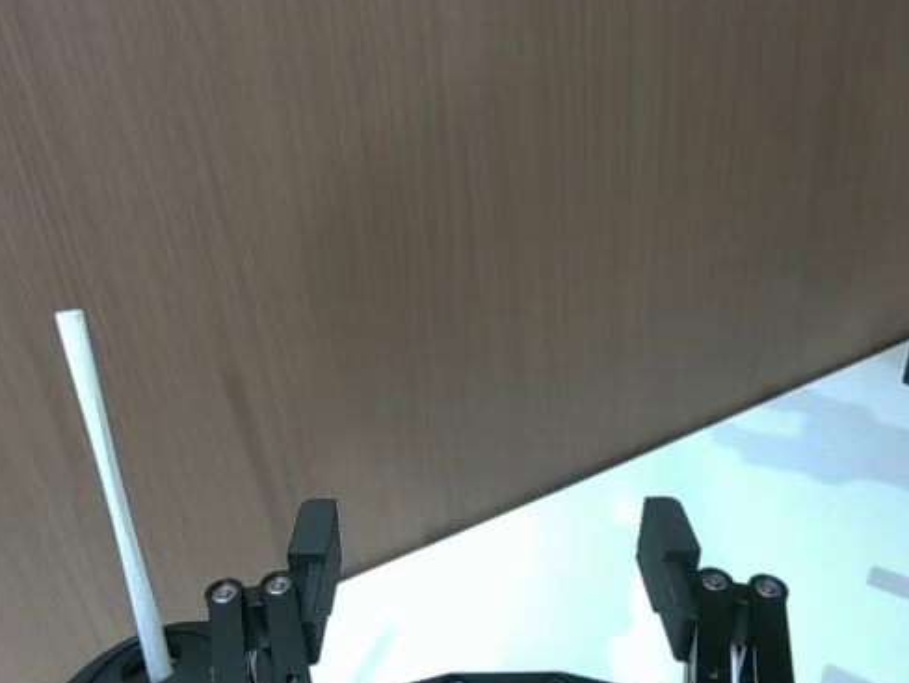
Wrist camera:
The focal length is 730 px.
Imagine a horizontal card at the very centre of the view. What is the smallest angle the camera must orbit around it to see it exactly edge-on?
27 degrees

